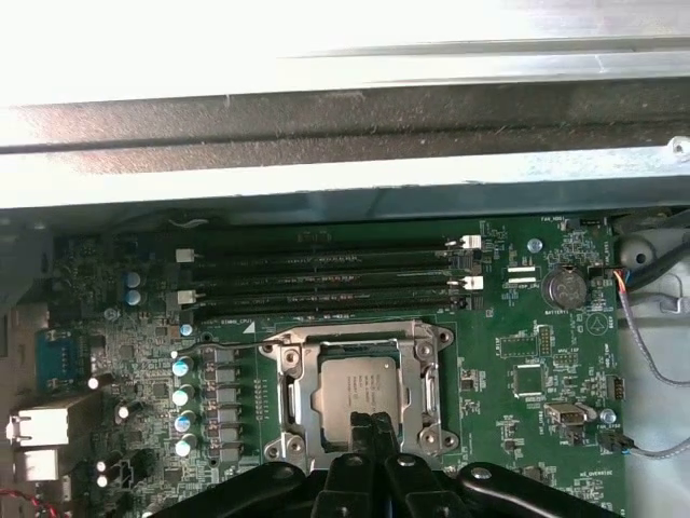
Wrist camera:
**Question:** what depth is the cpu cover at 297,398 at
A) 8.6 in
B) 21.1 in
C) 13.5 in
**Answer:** A) 8.6 in

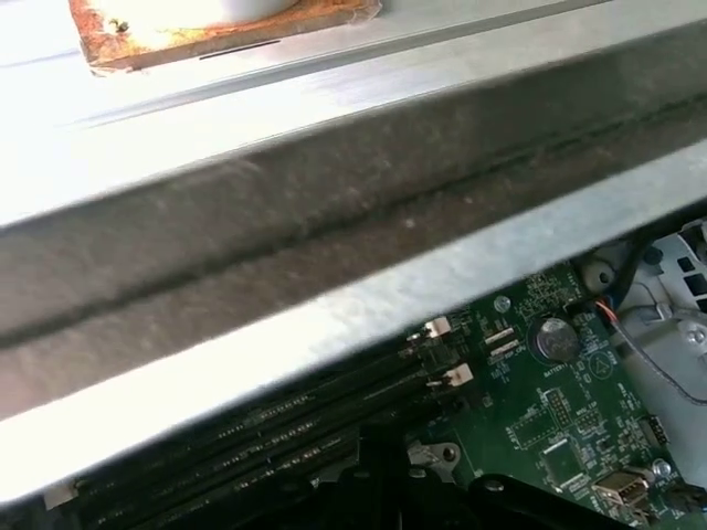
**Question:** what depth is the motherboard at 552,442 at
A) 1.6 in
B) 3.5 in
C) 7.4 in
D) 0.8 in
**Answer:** C) 7.4 in

